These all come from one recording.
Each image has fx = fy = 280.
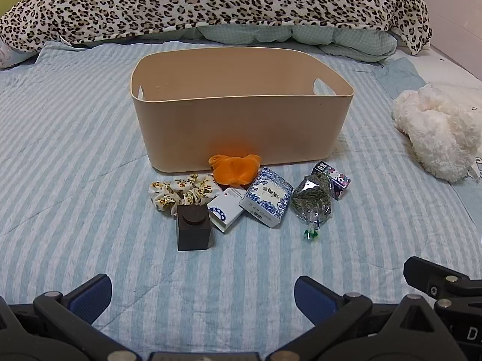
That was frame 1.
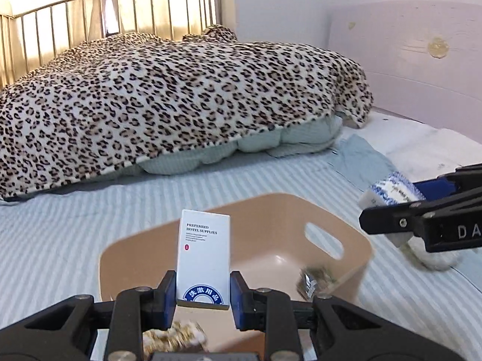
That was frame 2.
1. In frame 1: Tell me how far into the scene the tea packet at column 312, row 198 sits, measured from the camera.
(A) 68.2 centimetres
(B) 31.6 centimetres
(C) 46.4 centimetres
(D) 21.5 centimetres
(B) 31.6 centimetres
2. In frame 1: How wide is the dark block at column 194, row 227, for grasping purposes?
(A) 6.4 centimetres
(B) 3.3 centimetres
(B) 3.3 centimetres
